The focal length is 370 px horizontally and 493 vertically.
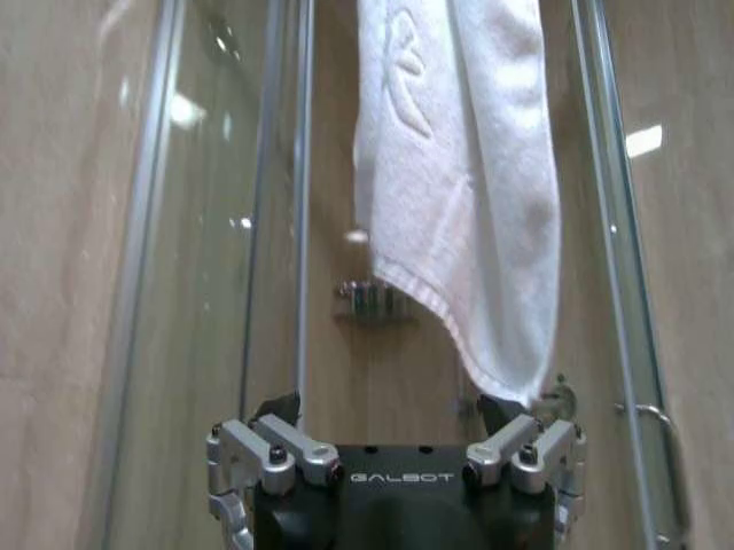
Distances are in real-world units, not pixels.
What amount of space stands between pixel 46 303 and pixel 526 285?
0.72 meters

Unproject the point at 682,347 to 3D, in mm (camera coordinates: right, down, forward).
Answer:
(708, 112, 848)

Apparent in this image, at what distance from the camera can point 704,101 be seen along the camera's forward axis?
3.034 feet

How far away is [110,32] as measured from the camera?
754 mm

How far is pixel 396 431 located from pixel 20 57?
1.07m

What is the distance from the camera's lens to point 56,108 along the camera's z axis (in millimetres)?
660

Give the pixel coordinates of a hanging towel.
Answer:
[459,185]

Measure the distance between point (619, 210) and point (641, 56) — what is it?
616 mm

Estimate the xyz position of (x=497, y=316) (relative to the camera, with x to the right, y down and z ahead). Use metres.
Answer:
(0.130, 0.027, 0.387)

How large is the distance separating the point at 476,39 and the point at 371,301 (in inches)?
32.66

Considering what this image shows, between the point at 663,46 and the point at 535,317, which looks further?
the point at 663,46

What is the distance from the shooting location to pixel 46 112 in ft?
2.12

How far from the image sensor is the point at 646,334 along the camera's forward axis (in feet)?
1.98

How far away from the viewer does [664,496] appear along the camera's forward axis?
1.803 ft

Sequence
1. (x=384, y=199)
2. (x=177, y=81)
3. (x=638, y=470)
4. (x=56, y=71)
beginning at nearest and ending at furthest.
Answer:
1. (x=384, y=199)
2. (x=638, y=470)
3. (x=56, y=71)
4. (x=177, y=81)

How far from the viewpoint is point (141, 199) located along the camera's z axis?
71.0 centimetres

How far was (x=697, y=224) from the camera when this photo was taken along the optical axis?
0.88m
